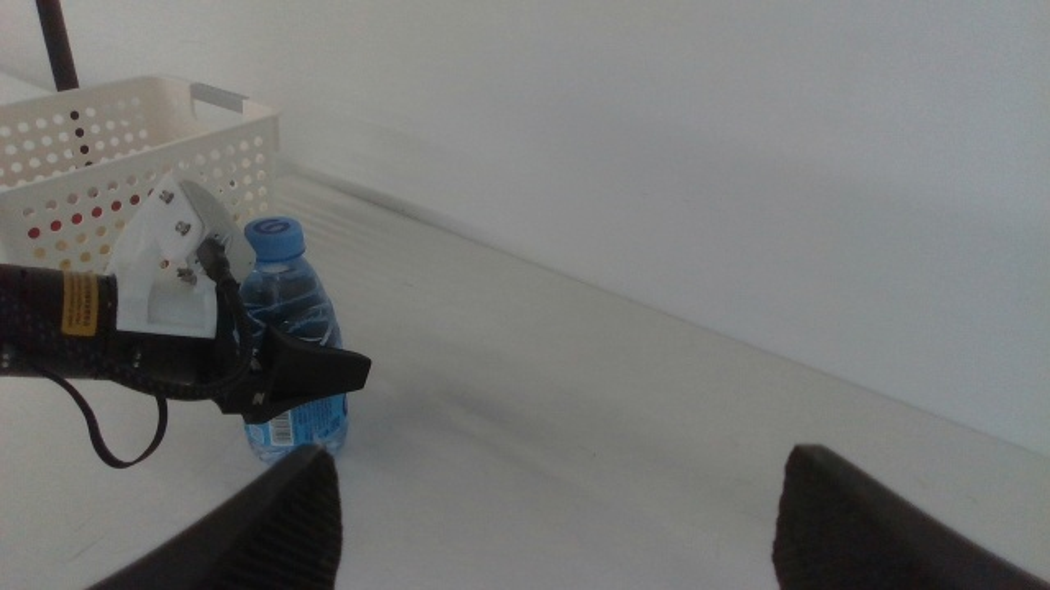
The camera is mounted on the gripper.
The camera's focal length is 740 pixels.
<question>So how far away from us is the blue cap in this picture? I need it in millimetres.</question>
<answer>Around 415 millimeters.</answer>
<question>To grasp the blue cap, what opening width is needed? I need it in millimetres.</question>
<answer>Around 29 millimeters.</answer>
